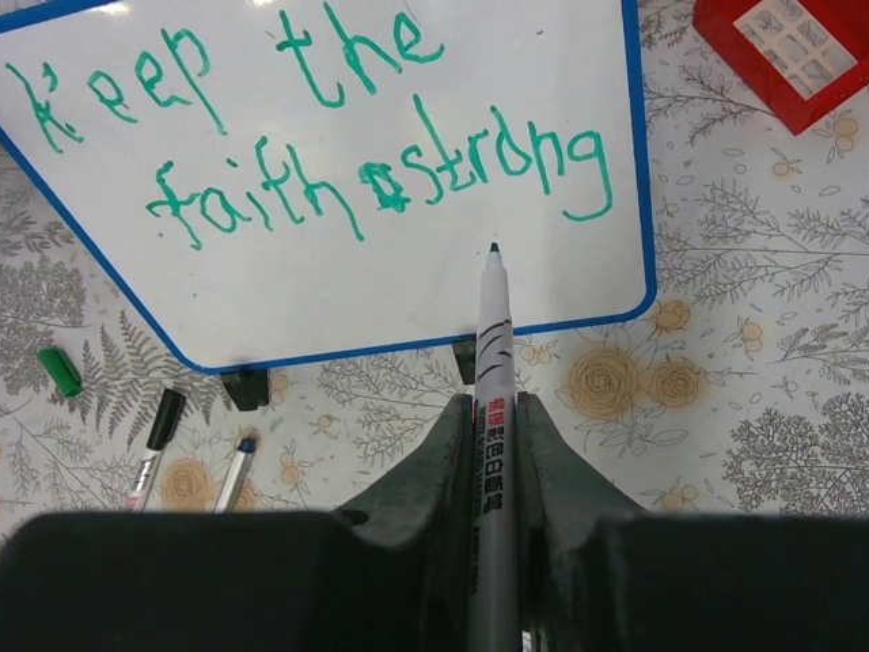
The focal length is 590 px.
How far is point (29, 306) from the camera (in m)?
0.447
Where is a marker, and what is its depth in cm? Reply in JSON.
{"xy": [494, 610], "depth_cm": 9.3}
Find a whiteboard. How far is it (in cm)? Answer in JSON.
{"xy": [287, 152], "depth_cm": 27.5}
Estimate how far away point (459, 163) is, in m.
0.274
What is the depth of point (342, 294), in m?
0.330
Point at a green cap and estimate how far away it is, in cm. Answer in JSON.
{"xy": [54, 360], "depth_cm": 42.6}
